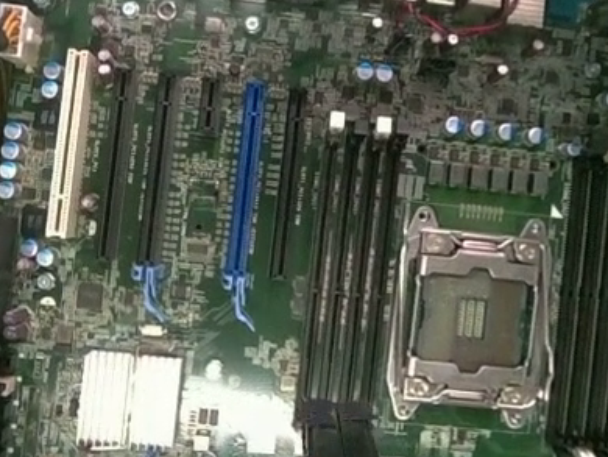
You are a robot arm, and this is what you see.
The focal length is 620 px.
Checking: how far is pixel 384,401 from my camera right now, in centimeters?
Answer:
about 30.1 cm
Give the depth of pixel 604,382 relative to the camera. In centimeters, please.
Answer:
about 30.7 cm
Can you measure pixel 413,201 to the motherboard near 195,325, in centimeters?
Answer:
about 12.0 cm
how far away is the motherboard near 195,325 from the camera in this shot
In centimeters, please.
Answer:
about 29.4 cm
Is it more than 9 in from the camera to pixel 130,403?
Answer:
yes
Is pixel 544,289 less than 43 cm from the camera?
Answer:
yes
